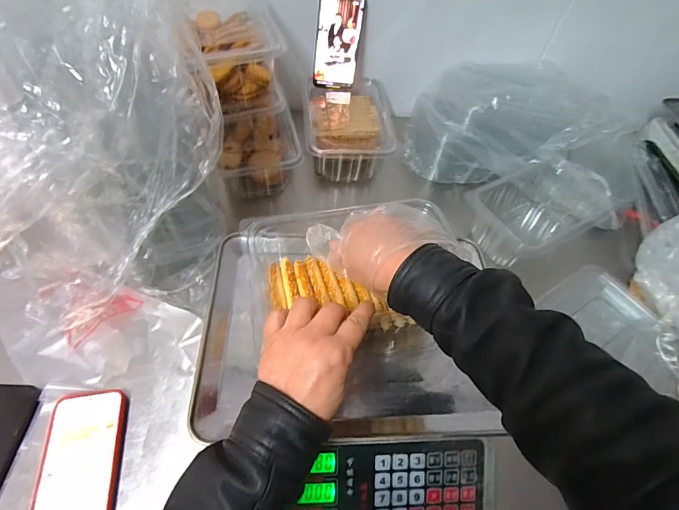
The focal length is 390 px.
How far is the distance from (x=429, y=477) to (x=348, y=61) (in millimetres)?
674

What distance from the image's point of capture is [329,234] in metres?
0.384

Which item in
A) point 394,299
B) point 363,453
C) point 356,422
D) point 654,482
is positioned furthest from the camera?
point 356,422

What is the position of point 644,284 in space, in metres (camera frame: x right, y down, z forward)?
(0.447, 0.042, 0.566)

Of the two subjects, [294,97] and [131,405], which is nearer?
[131,405]

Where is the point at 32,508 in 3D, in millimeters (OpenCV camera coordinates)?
(-319, 263, 413)

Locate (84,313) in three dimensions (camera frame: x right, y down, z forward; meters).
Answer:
(-0.268, 0.061, 0.412)

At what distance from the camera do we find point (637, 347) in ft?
1.668

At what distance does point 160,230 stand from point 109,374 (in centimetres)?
19.4

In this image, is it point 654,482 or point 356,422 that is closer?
point 654,482

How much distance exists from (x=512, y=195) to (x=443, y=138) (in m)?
0.158

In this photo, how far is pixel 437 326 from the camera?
0.282m

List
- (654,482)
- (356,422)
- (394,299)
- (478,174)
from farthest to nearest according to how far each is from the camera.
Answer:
(478,174), (356,422), (394,299), (654,482)

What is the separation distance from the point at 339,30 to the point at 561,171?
0.462 metres

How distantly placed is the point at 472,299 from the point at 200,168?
0.295 meters

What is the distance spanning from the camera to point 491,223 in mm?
605

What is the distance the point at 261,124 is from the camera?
604 mm

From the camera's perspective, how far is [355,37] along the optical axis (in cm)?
69.6

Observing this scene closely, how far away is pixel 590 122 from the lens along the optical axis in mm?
650

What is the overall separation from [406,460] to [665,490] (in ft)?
0.801

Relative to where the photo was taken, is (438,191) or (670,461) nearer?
(670,461)

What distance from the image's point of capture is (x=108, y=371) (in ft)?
1.652

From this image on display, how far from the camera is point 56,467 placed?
43.3 cm
